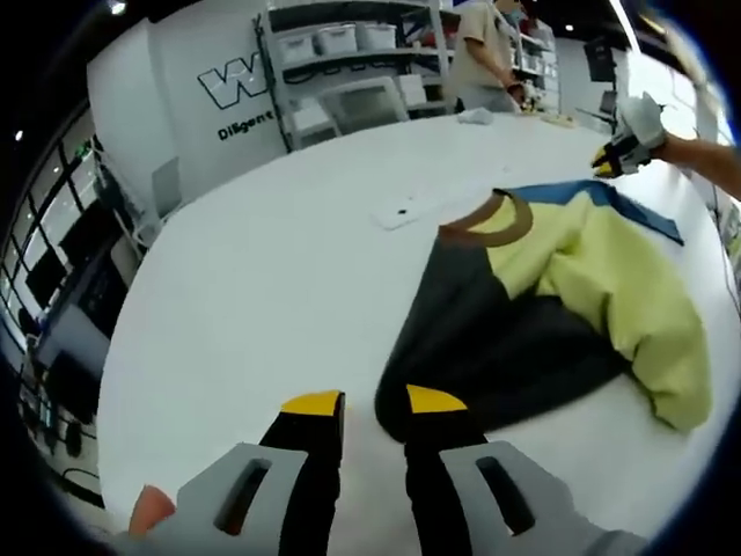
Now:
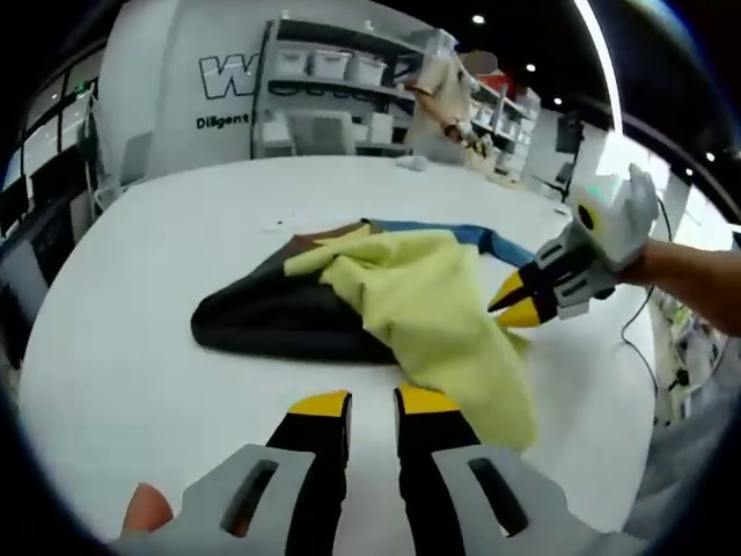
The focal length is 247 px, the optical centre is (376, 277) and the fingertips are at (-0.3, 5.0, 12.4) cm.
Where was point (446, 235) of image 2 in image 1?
[587, 199]
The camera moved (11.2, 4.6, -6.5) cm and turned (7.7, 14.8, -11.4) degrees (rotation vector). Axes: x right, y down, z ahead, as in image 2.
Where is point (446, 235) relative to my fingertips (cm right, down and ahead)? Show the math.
Match in image 1: (587, 199)
Lens distortion: too large to triangulate
Depth by eye ~ 34.2 cm
Right of the camera ~ 10.1 cm
Down from the camera ~ -6.0 cm
Offset = (right, down, depth) - fingertips = (10.1, -6.0, 34.2) - (-0.3, 5.0, 12.4) = (10.4, -11.0, 21.8) cm
Between the fingers? no
